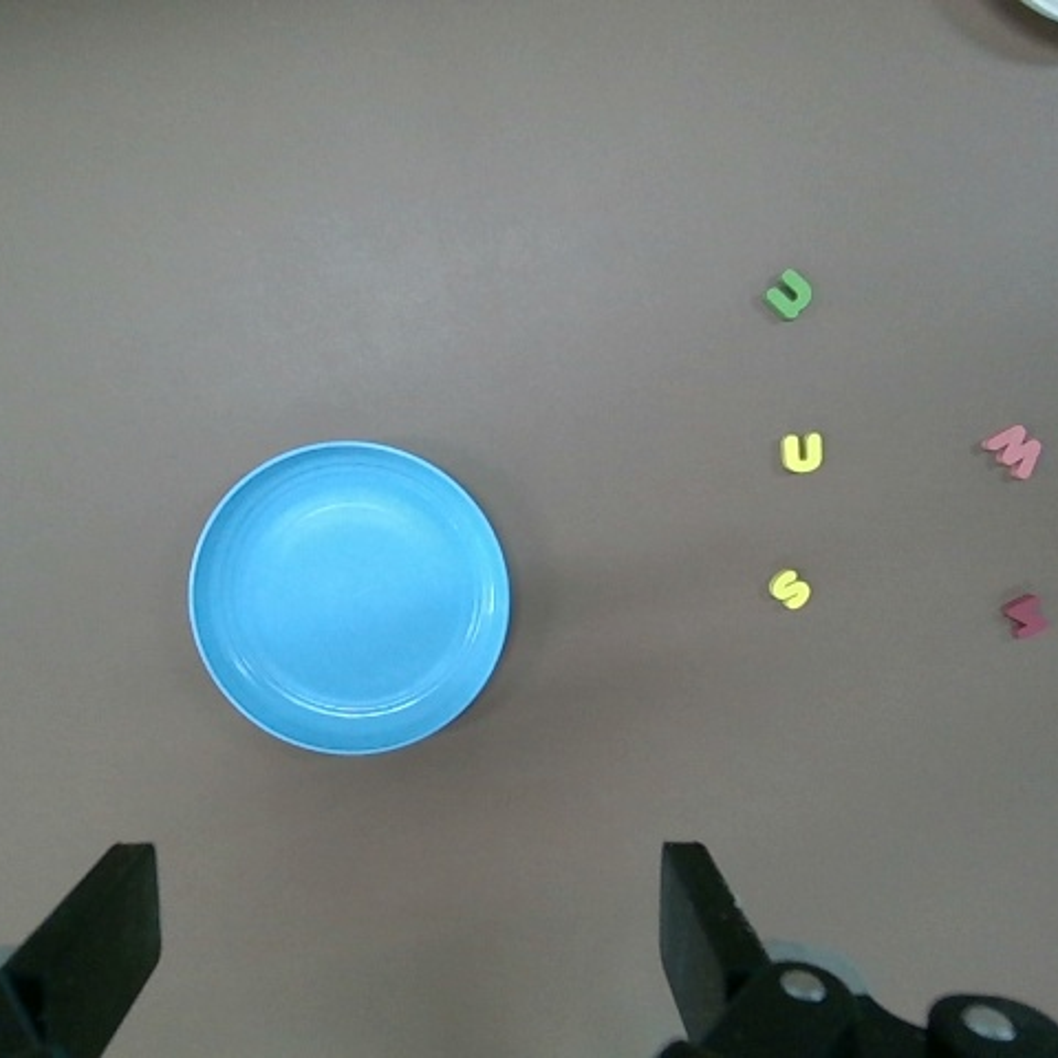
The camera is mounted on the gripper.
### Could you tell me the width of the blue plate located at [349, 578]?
about 19.6 centimetres

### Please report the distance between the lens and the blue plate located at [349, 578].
about 54.3 centimetres

